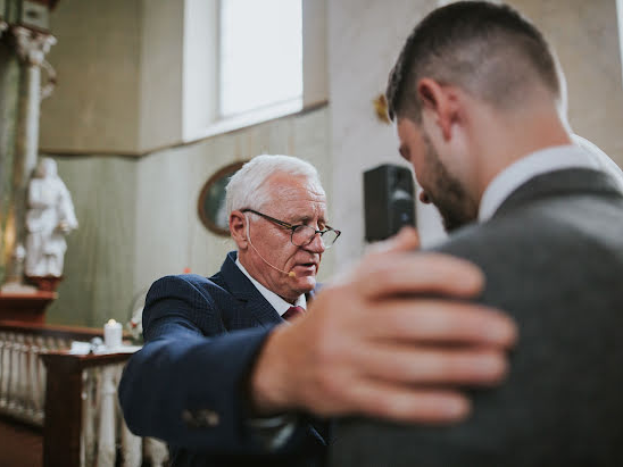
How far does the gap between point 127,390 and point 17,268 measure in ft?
22.7

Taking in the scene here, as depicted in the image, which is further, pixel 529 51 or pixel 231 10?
pixel 231 10

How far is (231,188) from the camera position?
187 cm

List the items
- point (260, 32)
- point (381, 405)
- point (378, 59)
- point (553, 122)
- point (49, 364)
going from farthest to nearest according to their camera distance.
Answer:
point (260, 32), point (378, 59), point (49, 364), point (553, 122), point (381, 405)

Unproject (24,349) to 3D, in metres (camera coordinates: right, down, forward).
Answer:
(-2.89, 1.17, 4.92)

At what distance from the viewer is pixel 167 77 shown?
877cm

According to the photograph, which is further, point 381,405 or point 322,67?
point 322,67

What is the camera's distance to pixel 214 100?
870cm

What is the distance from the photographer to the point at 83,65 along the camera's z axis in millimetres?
8920

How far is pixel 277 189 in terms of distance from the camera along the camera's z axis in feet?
5.83

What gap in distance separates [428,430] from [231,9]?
947cm

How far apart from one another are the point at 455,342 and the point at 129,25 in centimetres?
1019

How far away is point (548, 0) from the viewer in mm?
5620

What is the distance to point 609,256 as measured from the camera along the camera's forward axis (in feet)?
1.76

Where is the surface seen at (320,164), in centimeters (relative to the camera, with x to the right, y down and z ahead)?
(11, -92, 656)

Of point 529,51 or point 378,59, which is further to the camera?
point 378,59

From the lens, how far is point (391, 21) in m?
5.82

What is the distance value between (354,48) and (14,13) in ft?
16.1

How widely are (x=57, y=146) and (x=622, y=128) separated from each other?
8.46 metres

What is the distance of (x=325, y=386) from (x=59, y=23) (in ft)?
33.6

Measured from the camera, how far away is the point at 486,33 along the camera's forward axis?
2.63 ft

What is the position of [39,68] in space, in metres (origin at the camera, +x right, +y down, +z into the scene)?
(-4.08, -2.47, 7.34)

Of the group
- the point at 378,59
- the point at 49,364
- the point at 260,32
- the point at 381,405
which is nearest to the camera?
the point at 381,405
